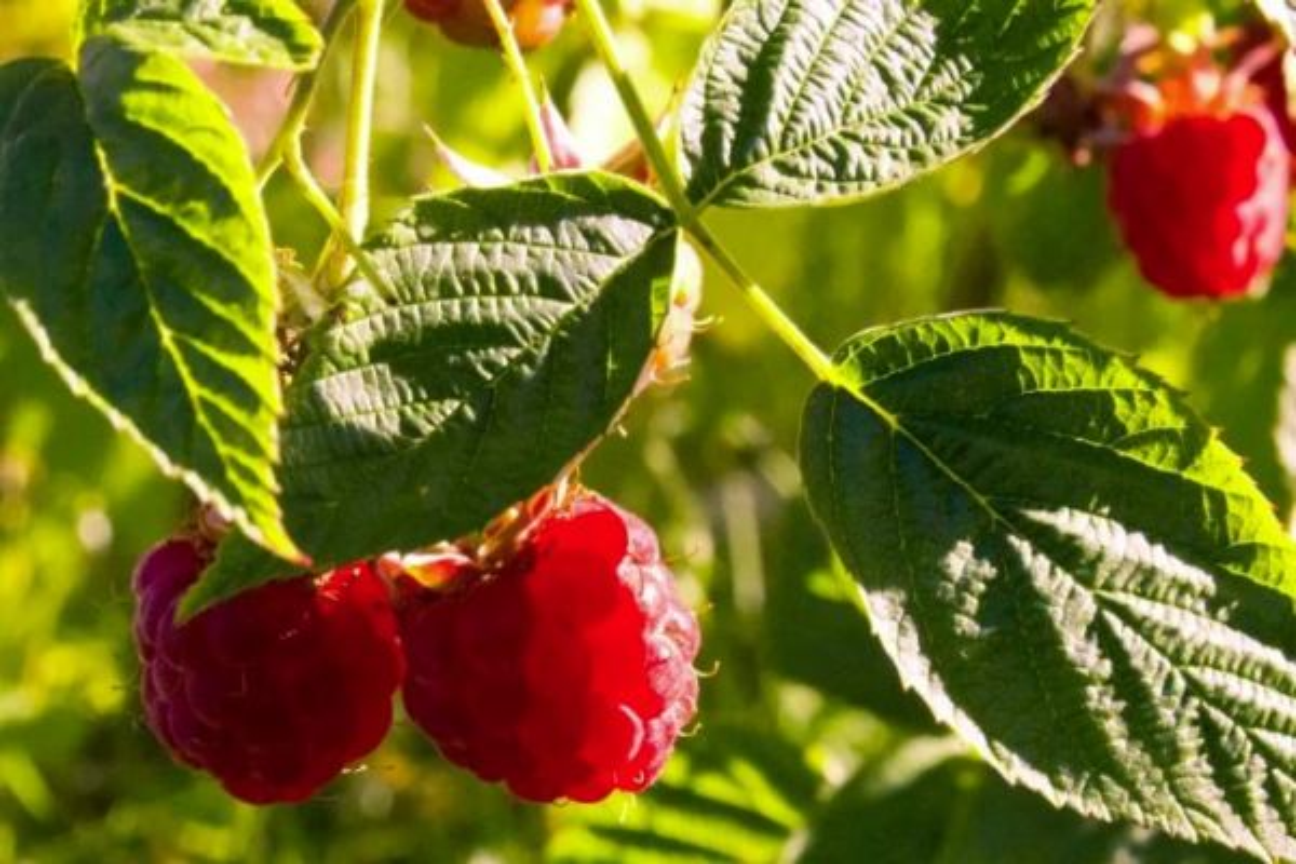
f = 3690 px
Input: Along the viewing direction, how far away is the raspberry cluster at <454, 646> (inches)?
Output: 9.7
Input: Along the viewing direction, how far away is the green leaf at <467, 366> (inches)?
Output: 9.1
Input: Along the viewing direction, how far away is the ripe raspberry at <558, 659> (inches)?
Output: 9.9
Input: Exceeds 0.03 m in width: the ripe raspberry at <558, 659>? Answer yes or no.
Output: no
